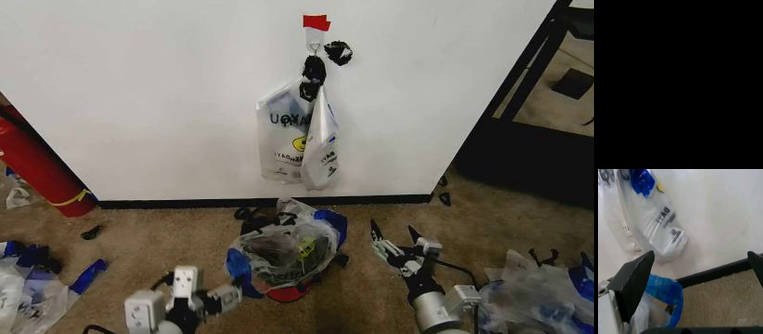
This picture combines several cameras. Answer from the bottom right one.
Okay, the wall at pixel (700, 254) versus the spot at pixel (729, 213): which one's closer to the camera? spot at pixel (729, 213)
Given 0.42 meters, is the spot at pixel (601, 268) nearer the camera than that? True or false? False.
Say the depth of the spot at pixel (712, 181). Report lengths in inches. 14.0
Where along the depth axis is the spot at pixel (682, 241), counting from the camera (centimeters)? 42.4
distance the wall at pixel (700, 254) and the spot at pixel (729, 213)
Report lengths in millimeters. 169
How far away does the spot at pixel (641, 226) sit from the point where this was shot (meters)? 0.361
